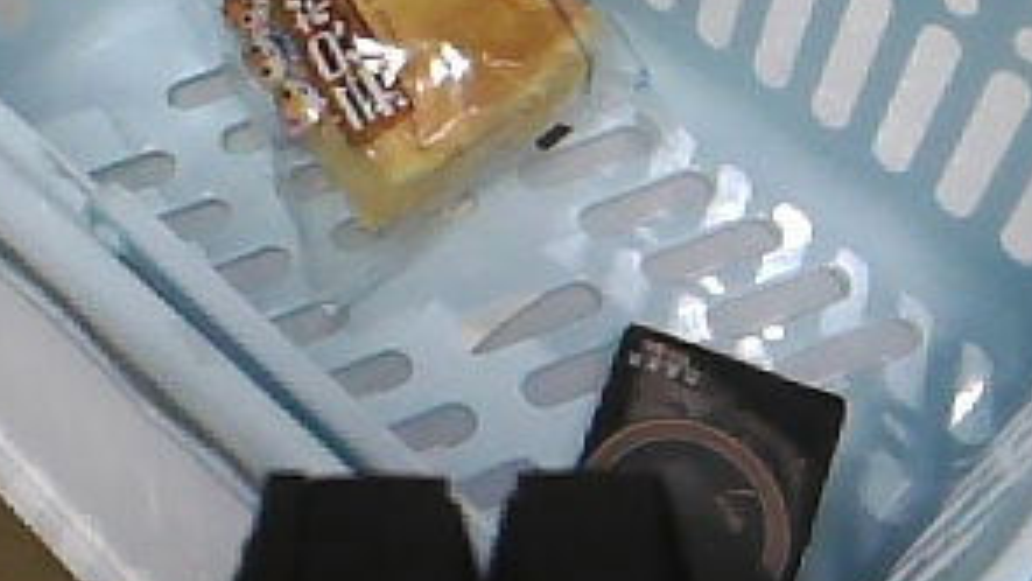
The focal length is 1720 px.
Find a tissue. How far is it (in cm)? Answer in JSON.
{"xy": [725, 432], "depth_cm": 38.9}
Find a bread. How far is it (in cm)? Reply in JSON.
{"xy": [407, 36], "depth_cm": 42.0}
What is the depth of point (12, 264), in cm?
24.8
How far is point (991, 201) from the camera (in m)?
0.415
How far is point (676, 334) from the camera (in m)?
0.432
